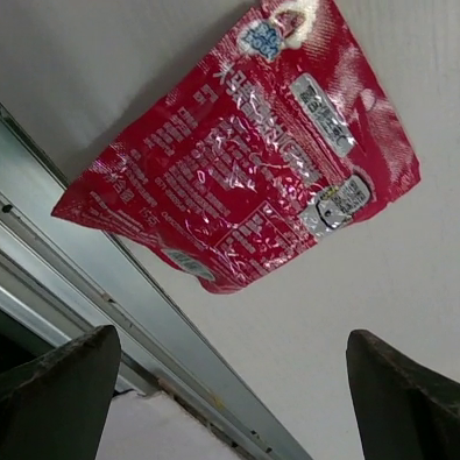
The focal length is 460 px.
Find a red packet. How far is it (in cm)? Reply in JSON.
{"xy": [276, 147], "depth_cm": 14.7}
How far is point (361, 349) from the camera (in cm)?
12.7
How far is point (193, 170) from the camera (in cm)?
14.5
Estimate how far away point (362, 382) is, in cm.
12.5
